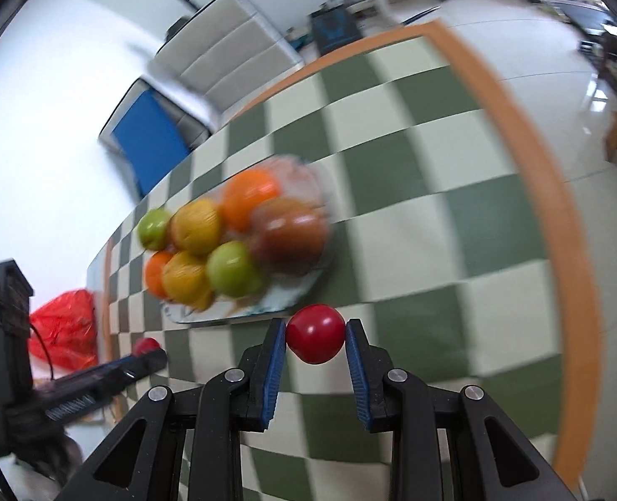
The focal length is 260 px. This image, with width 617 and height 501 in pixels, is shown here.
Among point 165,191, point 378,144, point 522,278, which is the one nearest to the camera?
point 522,278

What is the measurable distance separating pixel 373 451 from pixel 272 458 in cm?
12.0

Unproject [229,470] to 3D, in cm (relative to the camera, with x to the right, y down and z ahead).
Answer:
(-1.7, 4.7, 3.8)

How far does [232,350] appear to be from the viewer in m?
0.27

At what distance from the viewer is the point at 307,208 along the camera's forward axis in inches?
7.41

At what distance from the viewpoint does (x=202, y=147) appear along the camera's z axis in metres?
0.39

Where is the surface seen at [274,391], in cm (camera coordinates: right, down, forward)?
(-1.2, 4.8, 7.9)

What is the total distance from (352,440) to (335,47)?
1572mm

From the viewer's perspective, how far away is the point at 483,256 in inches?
6.53

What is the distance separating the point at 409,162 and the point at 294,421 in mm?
271

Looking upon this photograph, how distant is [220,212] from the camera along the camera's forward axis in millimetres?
243

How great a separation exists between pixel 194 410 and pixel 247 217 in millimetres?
184

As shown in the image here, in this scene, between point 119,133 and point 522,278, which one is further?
point 119,133

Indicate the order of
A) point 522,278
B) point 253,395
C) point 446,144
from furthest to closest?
point 446,144
point 522,278
point 253,395

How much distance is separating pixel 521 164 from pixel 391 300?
0.17 m

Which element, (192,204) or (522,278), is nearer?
(522,278)

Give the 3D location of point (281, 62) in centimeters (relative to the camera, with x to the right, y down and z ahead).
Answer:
(-10.4, -70.0, 77.1)

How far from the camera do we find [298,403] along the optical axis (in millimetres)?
216

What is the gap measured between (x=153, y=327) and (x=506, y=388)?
477 mm

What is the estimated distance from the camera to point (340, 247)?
0.751ft

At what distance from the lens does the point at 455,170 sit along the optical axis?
7.42 inches

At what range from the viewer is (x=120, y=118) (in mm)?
797

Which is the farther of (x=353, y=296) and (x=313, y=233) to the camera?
(x=353, y=296)
